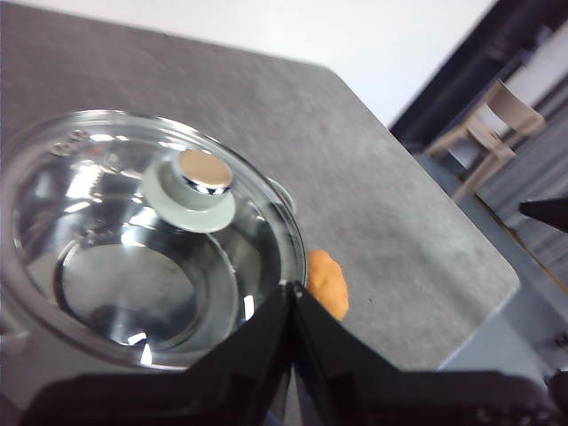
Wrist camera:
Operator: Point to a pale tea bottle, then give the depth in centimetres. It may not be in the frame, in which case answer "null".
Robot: null
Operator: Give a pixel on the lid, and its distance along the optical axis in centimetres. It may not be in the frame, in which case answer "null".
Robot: x=143, y=221, 41.2 cm
